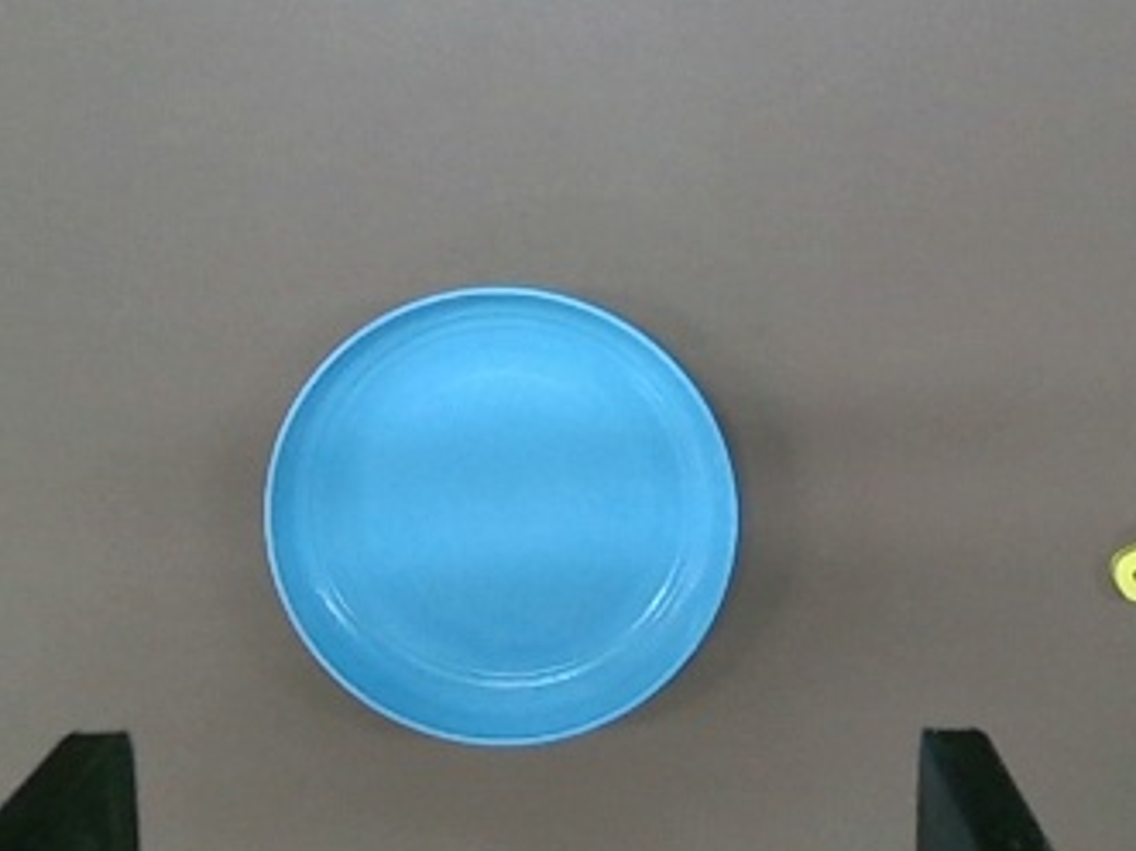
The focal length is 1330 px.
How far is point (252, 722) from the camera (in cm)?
59.0
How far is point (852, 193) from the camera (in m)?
0.56
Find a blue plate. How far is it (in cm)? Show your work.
Position in the image: (502, 478)
Edges: (269, 516), (736, 516)
Size in pixels = 736 - 269 = 467 px
Actual size ~ 19.7 cm
Distance from the camera = focal length * actual size / size in pixels = 1330 * 19.7 / 467 = 56.1 cm
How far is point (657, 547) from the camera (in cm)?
57.4
